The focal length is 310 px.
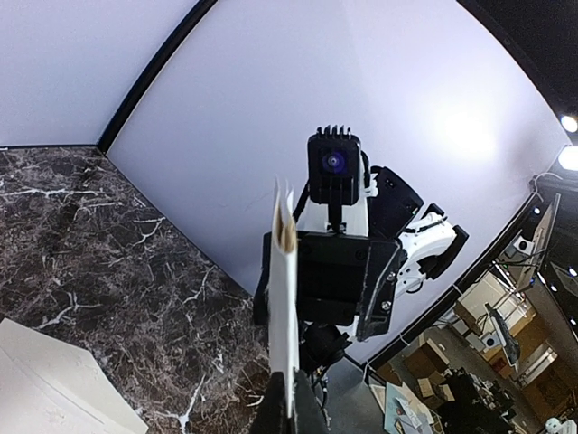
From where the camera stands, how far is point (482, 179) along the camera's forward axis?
67.1 cm

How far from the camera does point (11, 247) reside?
0.333 m

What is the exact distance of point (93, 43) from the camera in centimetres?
51.1

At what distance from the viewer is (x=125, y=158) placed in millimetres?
823

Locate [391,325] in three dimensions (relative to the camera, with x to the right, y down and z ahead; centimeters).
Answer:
(30.6, 29.8, 79.1)

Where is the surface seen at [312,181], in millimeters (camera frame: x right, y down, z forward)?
(22, -26, 215)

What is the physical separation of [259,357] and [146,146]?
629 millimetres

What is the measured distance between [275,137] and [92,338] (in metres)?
0.589

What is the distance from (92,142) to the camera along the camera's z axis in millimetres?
762

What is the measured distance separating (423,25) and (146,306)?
2.868 ft

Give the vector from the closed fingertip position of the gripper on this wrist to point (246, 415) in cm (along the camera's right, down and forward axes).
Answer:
(-5.9, 26.0, 33.3)

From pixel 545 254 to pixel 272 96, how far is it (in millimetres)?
748

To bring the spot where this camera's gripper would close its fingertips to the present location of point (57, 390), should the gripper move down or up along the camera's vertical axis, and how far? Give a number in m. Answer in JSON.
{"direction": "down", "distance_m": 0.140}

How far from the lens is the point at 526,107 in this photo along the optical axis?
60.5 centimetres

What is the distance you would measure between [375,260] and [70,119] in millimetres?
766

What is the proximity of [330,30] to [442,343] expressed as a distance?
4.207 m

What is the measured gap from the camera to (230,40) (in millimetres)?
717

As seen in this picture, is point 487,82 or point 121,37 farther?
point 487,82

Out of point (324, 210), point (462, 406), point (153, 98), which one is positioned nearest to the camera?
point (324, 210)

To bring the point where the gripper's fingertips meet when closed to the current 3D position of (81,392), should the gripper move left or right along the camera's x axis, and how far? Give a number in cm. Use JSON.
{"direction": "left", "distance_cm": 23.7}

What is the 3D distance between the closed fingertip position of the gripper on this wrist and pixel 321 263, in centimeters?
13.8

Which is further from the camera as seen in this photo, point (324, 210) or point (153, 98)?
point (153, 98)

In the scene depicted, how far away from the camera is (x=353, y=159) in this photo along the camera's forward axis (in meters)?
0.201

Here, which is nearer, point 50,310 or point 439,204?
point 50,310

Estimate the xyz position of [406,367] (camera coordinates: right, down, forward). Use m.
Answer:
(1.453, 1.722, 3.107)

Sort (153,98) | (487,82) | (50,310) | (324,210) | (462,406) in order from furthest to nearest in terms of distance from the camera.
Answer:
(462,406), (153,98), (487,82), (50,310), (324,210)

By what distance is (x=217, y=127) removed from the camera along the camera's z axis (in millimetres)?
764
